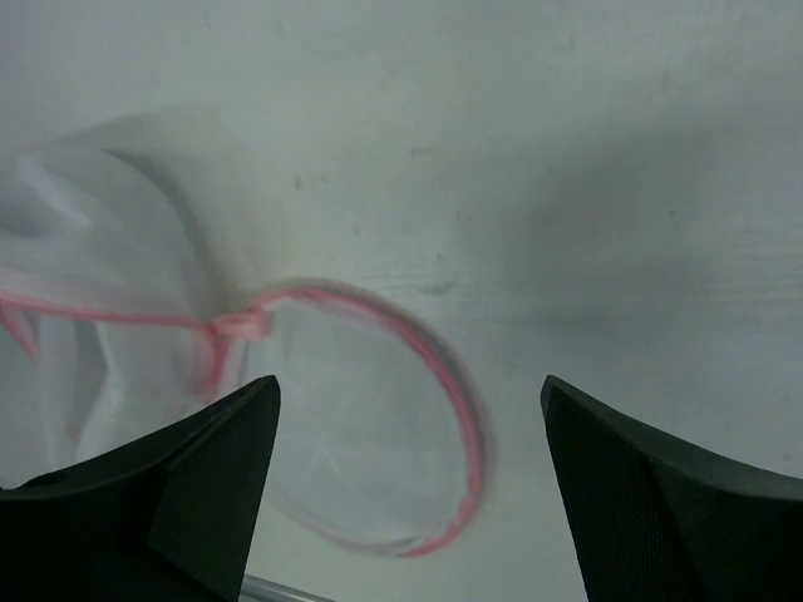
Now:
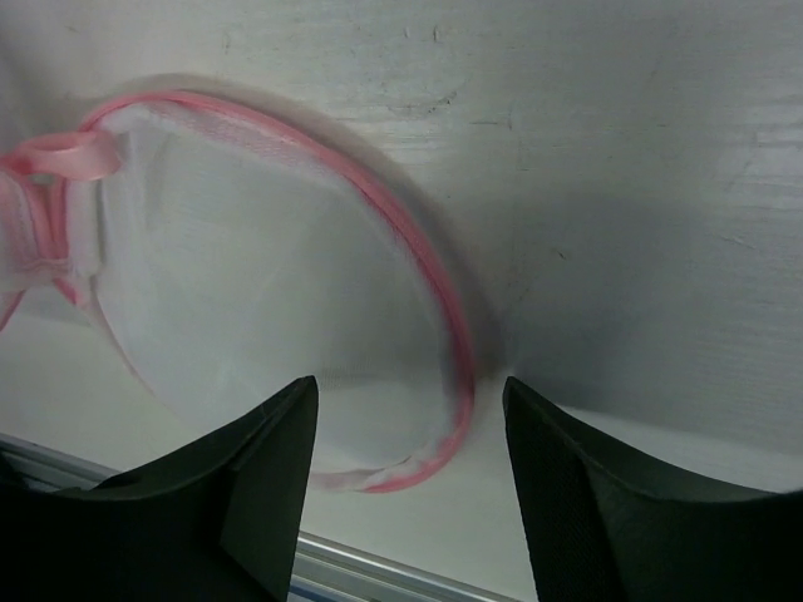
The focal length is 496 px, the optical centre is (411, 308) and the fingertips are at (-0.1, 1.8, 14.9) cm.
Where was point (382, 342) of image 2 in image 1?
[420, 434]
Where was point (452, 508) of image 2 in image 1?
[473, 567]
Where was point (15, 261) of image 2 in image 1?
[192, 386]
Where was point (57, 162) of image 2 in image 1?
[233, 328]
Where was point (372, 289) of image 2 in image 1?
[413, 399]
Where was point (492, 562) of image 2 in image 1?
out of view
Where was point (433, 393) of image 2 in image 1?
[454, 468]
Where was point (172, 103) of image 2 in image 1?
[304, 295]
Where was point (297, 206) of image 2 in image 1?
[370, 350]
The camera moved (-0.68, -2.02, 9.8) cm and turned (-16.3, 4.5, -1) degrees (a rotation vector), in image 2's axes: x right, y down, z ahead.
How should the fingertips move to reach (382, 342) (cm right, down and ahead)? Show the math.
Match in image 1: (420, 434)
Lens distortion: small
With the camera's turn undone = (420, 434) rotated by (16.3, -4.5, 1) degrees = (380, 290)
Parallax in y = 290 − 342 = -52 px
Pixels from centre = 290 − 308 = -18 px
Depth = (focal length × move down − pixels from centre × move ahead) / parallax = (496 × (-2.02) − (-18) × 9.8) / (-52) = (-1001.92 − (-176.4)) / (-52) = -825.52 / (-52) = 15.9 cm
Right of the camera = (x − centre x) × depth / focal length = (382 − 411) × 15.9 / 496 = -0.9 cm
Down from the camera = (y − centre y) × depth / focal length = (342 − 308) × 15.9 / 496 = 1.1 cm
Offset = (right, down, depth) − fingertips = (-0.9, 1.1, 15.9) − (-0.1, 1.8, 14.9) = (-0.8, -0.7, 1.0) cm
Would closing now pinch that exact spot? maybe
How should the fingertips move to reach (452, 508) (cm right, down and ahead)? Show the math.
Match in image 1: (473, 567)
Lens distortion: small
With the camera's turn undone = (473, 567) rotated by (16.3, -4.5, 1) degrees = (427, 406)
Parallax in y = 406 − 508 = -102 px
Pixels from centre = 406 − 308 = 98 px
Depth = (focal length × move down − pixels from centre × move ahead) / parallax = (496 × (-2.02) − 98 × 9.8) / (-102) = (-1001.92 − 960.4) / (-102) = -1962.32 / (-102) = 19.2 cm
Right of the camera = (x − centre x) × depth / focal length = (452 − 411) × 19.2 / 496 = 1.6 cm
Down from the camera = (y − centre y) × depth / focal length = (508 − 308) × 19.2 / 496 = 7.7 cm
Offset = (right, down, depth) − fingertips = (1.6, 7.7, 19.2) − (-0.1, 1.8, 14.9) = (1.7, 5.9, 4.3) cm
Would closing now pinch that exact spot? no
